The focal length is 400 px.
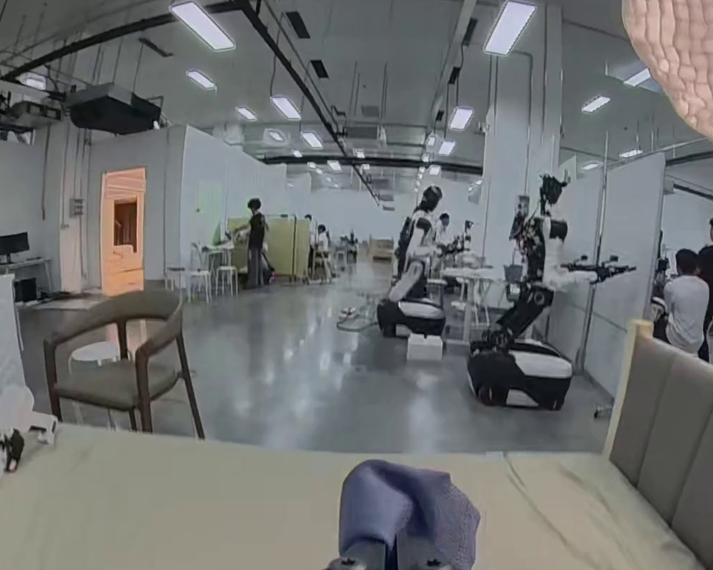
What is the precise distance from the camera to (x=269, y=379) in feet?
9.659

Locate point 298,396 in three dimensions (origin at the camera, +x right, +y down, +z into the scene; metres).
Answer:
(-0.392, 0.731, 2.598)

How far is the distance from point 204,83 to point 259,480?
774.5cm

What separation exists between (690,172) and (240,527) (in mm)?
9394

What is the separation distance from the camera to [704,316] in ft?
7.625

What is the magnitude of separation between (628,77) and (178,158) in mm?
7897

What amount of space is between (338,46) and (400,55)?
3.654ft

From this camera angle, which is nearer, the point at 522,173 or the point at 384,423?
the point at 384,423

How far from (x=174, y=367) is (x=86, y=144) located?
7299 millimetres

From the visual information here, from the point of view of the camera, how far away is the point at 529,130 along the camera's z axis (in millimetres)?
5451

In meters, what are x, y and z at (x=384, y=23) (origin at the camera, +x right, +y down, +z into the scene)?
(0.333, -4.402, 5.968)

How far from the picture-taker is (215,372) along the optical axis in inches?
121.06

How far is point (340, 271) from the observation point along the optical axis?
7551mm

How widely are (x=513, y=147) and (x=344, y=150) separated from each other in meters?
3.361

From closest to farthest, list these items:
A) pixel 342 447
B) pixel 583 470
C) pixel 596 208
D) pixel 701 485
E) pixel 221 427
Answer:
pixel 701 485 < pixel 583 470 < pixel 342 447 < pixel 221 427 < pixel 596 208

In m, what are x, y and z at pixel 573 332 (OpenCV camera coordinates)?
(2.000, 0.380, 3.364)

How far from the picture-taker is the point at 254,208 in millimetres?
7120

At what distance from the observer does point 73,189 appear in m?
6.404

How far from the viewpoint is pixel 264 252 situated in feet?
24.011

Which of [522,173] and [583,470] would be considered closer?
[583,470]

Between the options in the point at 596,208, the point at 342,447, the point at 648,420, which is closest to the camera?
the point at 648,420

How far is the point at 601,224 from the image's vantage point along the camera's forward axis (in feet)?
9.706

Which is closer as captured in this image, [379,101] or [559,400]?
[559,400]
